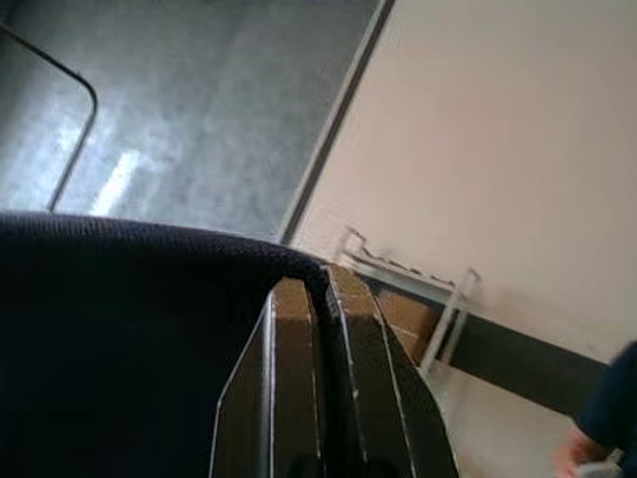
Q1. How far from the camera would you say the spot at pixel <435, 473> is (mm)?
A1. around 66 mm

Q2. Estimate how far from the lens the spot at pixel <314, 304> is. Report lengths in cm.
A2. around 9.6 cm

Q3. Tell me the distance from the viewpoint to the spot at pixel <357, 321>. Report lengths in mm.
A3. around 85 mm

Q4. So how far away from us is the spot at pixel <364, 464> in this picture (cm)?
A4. around 6.5 cm

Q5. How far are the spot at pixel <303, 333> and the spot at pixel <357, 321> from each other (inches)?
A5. around 0.3 in

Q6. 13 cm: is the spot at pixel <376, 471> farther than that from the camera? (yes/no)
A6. no

